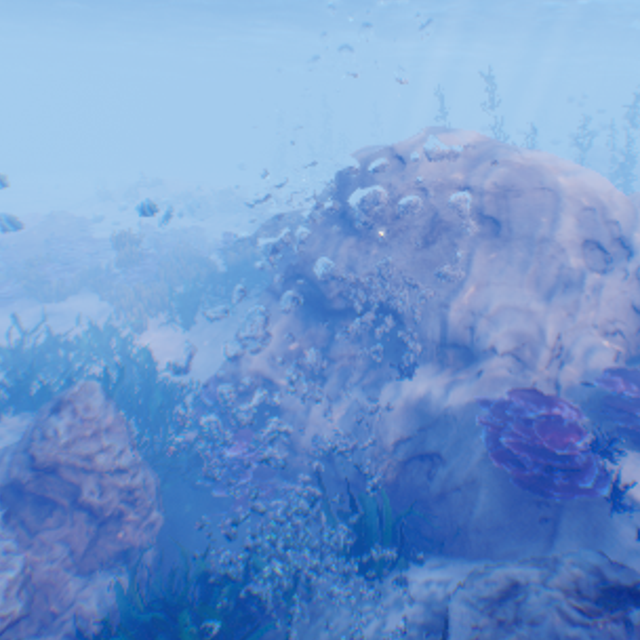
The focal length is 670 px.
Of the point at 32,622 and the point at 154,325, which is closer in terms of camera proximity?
the point at 32,622

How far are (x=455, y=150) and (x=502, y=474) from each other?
6.00 meters

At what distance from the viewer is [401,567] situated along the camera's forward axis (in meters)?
9.09

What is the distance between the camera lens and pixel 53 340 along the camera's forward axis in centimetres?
1813

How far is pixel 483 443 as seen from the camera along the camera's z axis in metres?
9.58

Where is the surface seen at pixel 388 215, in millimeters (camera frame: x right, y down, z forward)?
(1280, -1940, 12085)

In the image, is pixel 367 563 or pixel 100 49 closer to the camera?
pixel 367 563

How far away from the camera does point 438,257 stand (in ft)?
39.0

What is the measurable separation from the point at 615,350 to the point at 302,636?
20.6 ft

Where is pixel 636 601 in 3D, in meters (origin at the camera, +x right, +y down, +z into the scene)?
(2.89, 2.47, 6.33)

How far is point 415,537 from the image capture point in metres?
10.5

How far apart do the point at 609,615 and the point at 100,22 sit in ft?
166

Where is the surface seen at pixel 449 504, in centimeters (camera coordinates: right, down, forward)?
(186, 247, 986)

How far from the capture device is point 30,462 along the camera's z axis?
32.8ft

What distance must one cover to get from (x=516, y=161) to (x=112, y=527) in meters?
8.73

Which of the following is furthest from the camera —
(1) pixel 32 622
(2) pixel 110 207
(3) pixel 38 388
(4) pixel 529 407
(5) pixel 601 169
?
(2) pixel 110 207

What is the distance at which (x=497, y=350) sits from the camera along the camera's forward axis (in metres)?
10.8

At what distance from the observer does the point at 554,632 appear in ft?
19.5

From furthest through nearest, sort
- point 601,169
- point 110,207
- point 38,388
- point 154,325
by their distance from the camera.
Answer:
point 110,207, point 601,169, point 154,325, point 38,388

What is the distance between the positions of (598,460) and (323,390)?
5.12 m

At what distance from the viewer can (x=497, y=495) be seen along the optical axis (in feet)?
30.0

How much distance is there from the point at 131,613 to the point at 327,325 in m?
5.98
